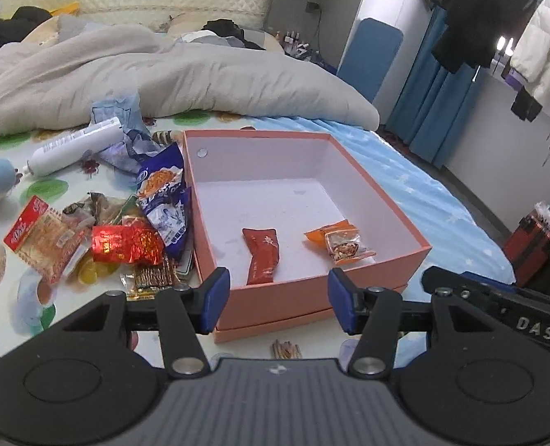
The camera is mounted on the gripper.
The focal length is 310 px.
what's the real distance point (132, 288) to point (446, 255)
Reply in plain English.
Close to 60.5 cm.
Give me the range from the camera to point (160, 271). Reply in plain English.
The depth is 41.1 cm.
Taking 50 cm as the threshold, is point (487, 18) beyond it from the camera? Yes or no?
yes
Please estimate how far point (160, 271) lies from point (487, 18). Reply in plain English.
Close to 153.6 cm.
Distance of point (169, 234) from the lens? Reply in plain English.
It's roughly 42.0 cm from the lens.
In this picture, how far from the camera is point (132, 288)? Reply in plain English.
I'd say 38.3 cm.
Can you tell me which is farther away, point (222, 11) or point (32, 332)? Reply in plain English.
Point (222, 11) is deeper.
Estimate how far from the lens point (446, 255) is. Reply in plain English.
Maybe 59.6 cm.
